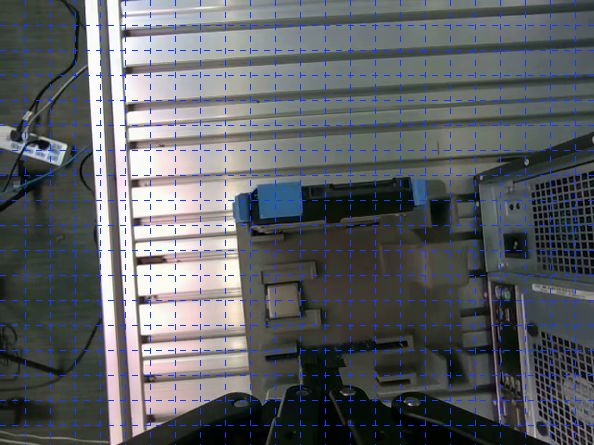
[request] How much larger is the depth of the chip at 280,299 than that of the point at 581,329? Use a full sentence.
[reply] The distance from the camera to the chip at 280,299 minus the distance to the point at 581,329 comes out to 103 millimetres.
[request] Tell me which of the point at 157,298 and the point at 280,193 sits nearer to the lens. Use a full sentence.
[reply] Checking the point at 157,298 against the point at 280,193, the one with less depth is the point at 280,193.
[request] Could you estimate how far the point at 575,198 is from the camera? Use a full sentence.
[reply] The distance from the camera to the point at 575,198 is 268 millimetres.
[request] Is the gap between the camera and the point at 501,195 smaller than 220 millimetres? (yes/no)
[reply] no
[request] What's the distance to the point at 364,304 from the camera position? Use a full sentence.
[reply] Along the camera's viewing axis, the point at 364,304 is 370 millimetres out.
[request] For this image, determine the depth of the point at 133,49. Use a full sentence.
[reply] The photo places the point at 133,49 at a depth of 385 millimetres.
